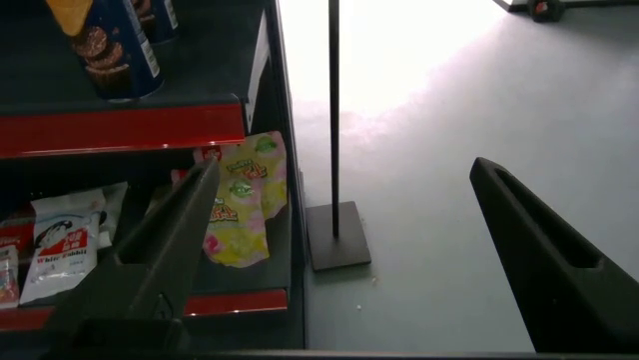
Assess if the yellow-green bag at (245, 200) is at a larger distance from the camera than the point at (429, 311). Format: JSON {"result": false}
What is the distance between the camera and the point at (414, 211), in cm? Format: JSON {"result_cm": 144.0}
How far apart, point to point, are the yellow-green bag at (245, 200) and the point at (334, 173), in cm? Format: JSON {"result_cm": 53.0}
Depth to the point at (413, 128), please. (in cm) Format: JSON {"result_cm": 180.0}
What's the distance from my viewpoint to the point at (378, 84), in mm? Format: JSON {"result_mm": 2064}
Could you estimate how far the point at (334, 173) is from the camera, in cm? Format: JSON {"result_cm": 105.8}
